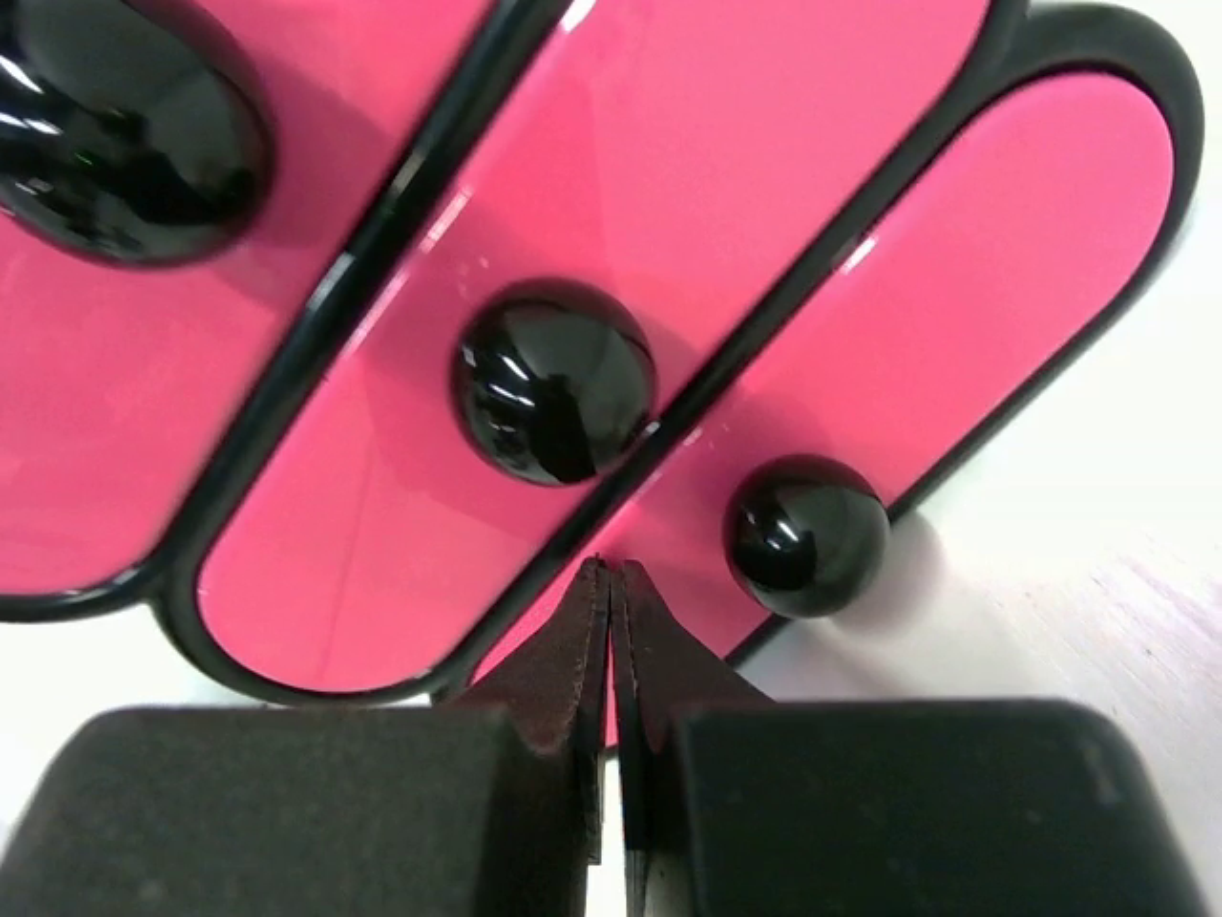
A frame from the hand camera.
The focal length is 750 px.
how wide the black knob seen at column 554, row 367 is? No need to be exact.
0.03 m
